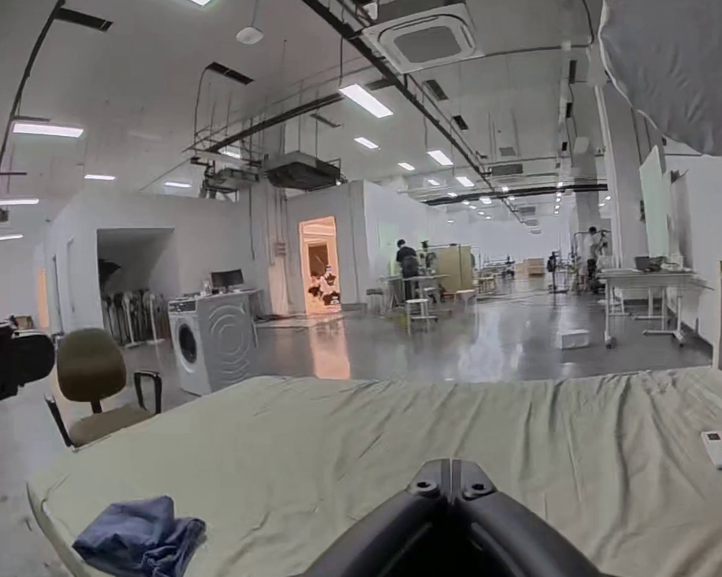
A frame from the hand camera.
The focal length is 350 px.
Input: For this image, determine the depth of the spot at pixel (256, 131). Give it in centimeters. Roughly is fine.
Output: 596 centimeters.
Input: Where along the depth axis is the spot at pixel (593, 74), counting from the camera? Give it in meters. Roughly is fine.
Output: 3.57 meters.
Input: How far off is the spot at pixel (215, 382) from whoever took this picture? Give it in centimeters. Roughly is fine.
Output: 280 centimeters.
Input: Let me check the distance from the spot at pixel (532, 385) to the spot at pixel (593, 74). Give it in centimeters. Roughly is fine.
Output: 490 centimeters.
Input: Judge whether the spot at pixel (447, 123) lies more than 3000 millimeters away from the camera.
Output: Yep.
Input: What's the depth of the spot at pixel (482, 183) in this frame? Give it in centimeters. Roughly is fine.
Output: 767 centimeters.
